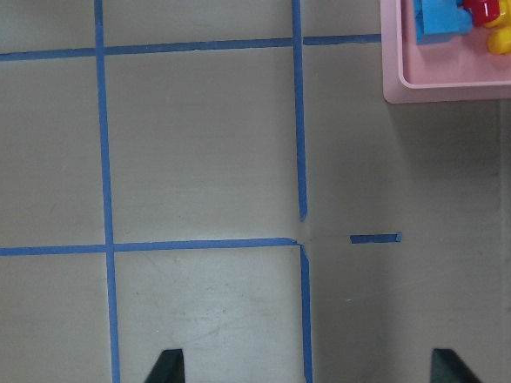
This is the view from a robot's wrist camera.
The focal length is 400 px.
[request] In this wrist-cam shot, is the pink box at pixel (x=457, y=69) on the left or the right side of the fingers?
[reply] right
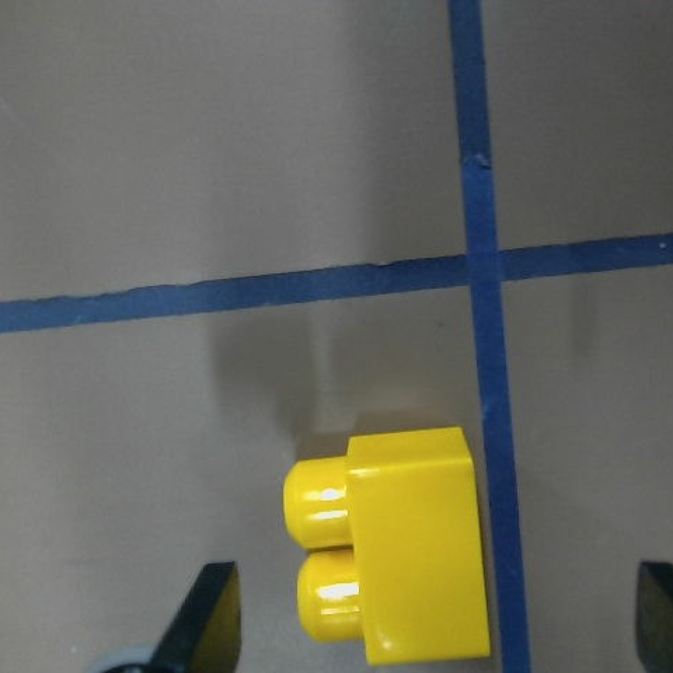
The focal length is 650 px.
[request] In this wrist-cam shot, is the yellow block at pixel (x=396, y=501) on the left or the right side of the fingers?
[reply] left
